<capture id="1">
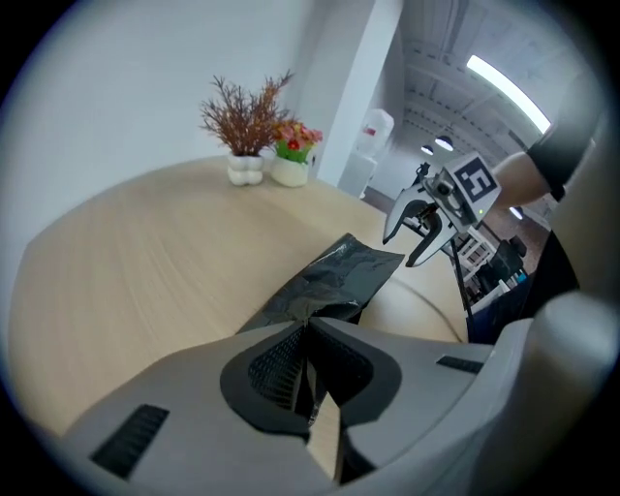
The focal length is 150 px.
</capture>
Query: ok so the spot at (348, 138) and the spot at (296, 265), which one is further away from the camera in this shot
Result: the spot at (348, 138)
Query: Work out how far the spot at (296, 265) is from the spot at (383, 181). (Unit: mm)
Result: around 4033 mm
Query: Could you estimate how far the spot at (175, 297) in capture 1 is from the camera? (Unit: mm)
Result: around 152 mm
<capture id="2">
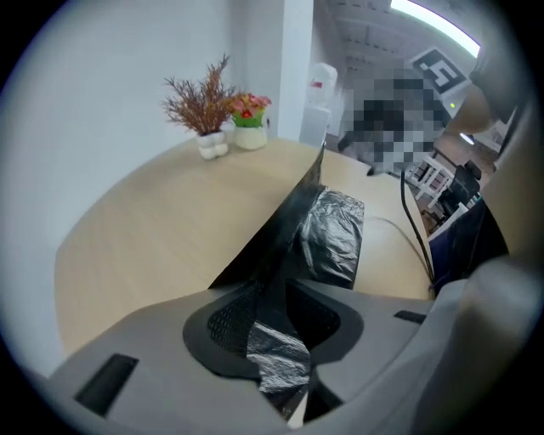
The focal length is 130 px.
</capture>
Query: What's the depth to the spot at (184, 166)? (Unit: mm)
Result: around 365 mm
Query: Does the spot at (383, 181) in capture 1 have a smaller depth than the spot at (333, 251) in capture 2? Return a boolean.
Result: false
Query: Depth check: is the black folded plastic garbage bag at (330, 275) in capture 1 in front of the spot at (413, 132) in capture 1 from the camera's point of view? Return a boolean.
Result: true
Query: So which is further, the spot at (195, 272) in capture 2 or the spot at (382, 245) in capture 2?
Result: the spot at (382, 245) in capture 2
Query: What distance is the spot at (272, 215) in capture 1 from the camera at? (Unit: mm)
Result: around 313 mm
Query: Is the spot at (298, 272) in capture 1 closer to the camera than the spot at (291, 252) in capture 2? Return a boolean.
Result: false
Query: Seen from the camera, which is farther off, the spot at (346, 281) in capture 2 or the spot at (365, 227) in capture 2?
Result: the spot at (365, 227) in capture 2
